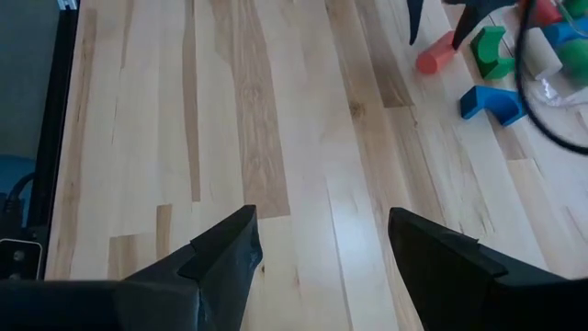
Q1. Is the gripper to the left of the small blue block at (499, 100) in the image? Write 1 for yes and 0 for no.
A1. 1

Q2. Looking at this frame, should the TCP go left to align with the green block at (494, 65)? Write 1 for yes and 0 for no.
A2. 0

Q3. To get the green block at (494, 65) straight ahead of the gripper, up or down in its camera view?
A3. In the picture, up.

Q4. If we only count the gripper's forward direction, how far is the small blue block at (499, 100) from the fingertips? (Unit: centimetres)
A4. I'd say 26.6 cm.

